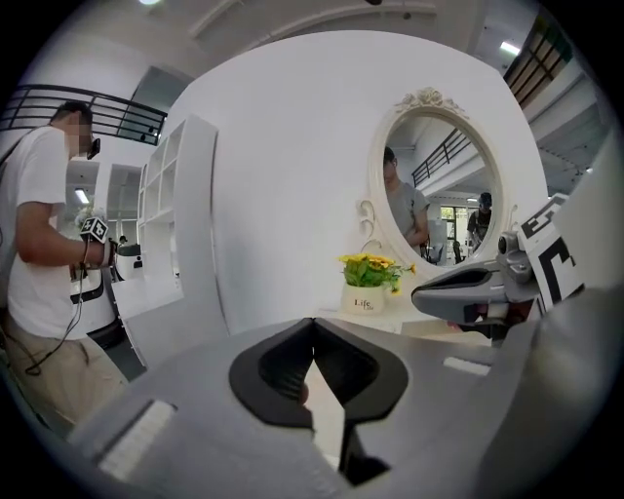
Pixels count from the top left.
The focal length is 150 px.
**Question:** Distance from camera to pixel (x=319, y=313): does it exceed 35 cm? Return a boolean.
**Answer:** True

**Question:** Check whether pixel (x=370, y=365) lies at a greater depth than pixel (x=308, y=210). Return a boolean.
**Answer:** False

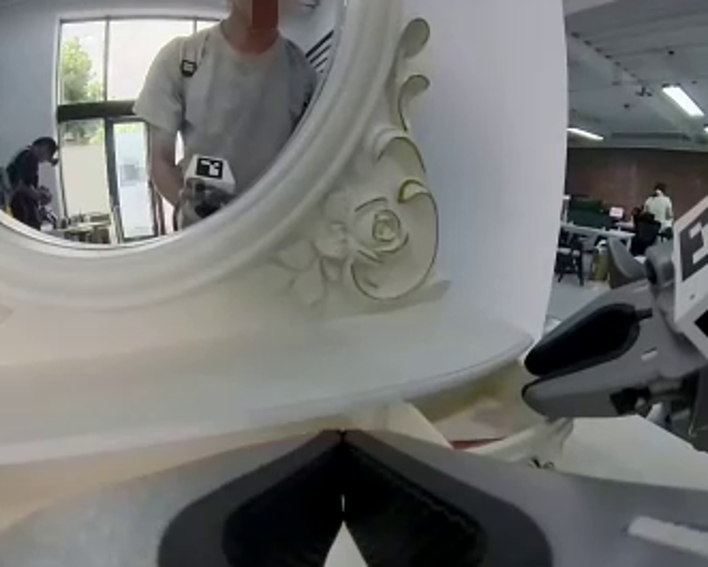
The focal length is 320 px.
**Question:** Distance from camera to pixel (x=437, y=369): does it exceed 11 cm? Return a boolean.
**Answer:** True

**Question:** Check whether pixel (x=144, y=334) lies at a greater depth than pixel (x=508, y=11). Return a boolean.
**Answer:** False

